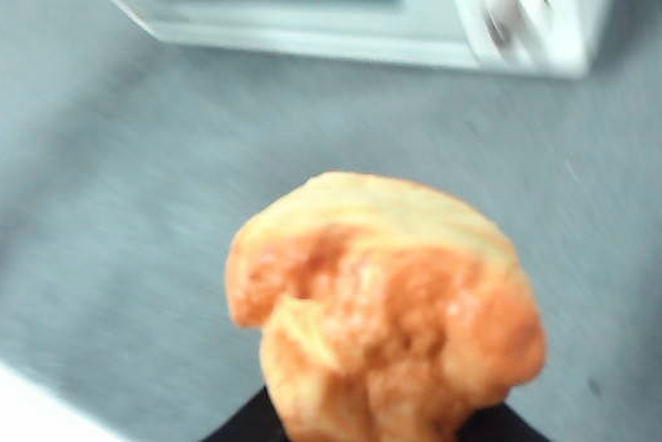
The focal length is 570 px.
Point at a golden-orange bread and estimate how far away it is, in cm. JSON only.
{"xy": [388, 296], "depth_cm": 7.7}
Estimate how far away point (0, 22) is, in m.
0.658
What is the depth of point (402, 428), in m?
0.077
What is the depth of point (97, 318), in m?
0.423
